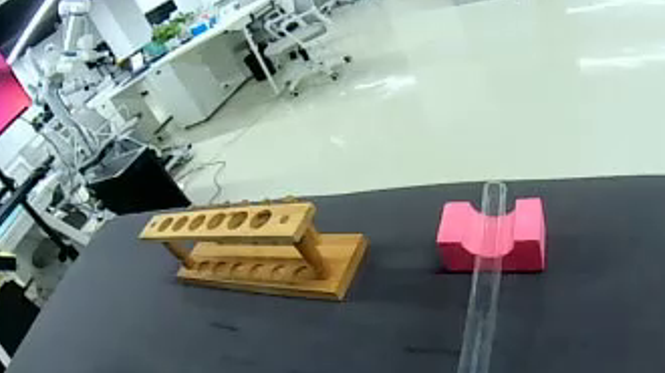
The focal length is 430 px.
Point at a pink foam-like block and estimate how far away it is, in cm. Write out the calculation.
Location: (520, 253)
Edge pixels: (438, 234), (545, 234)
Apparent span = 545 - 438 = 107 px
Real span ≈ 8.0 cm
Depth = focal length * real span / apparent span = 430 * 8.0 / 107 = 32.1 cm
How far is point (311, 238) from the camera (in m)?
0.353
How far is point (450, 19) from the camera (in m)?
3.144
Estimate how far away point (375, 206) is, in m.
0.438
